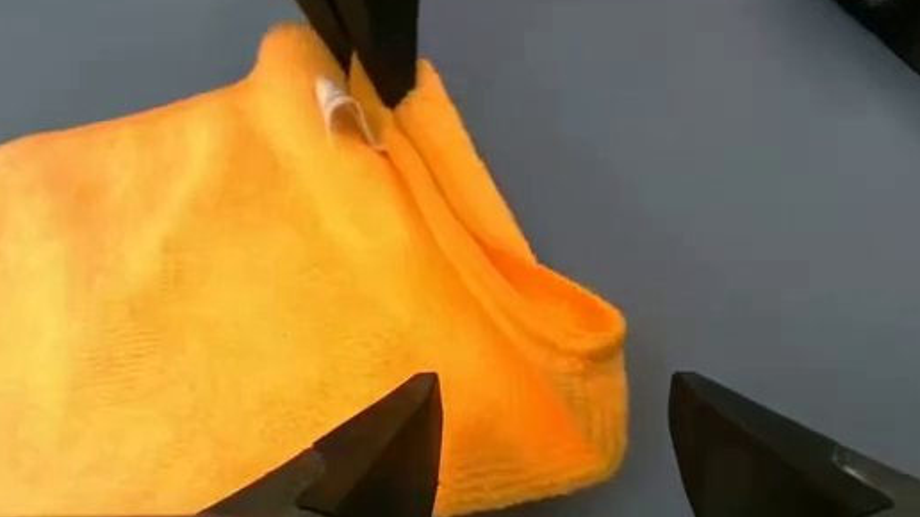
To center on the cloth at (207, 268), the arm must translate left.
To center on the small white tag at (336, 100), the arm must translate left.
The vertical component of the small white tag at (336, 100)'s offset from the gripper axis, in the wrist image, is fifty-three millimetres up.
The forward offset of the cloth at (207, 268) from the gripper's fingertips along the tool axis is fifty-eight millimetres.
